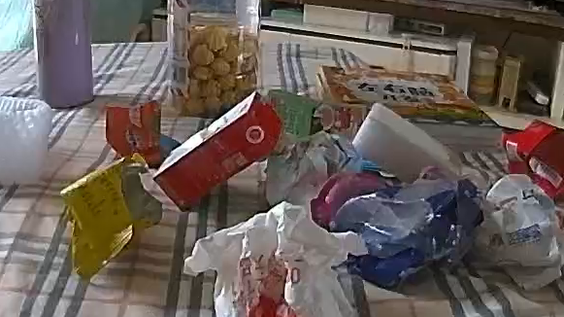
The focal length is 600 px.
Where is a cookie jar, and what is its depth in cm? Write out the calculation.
Position in the image: (215, 52)
Opposite edges: (166, 38), (259, 41)
Size in pixels = √((259 - 166)² + (41 - 38)²) = 93 px
Physical size ≈ 9.3 cm
Depth = focal length × physical size / size in pixels = 600 × 9.3 / 93 = 60.0 cm
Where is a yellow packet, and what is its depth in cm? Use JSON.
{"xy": [107, 212], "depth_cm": 33.2}
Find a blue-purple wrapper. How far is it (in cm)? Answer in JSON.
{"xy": [403, 222], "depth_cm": 32.2}
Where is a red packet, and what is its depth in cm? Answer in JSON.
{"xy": [553, 158], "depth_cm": 41.7}
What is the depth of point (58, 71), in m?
0.601
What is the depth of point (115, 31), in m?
2.104
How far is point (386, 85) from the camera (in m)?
0.622
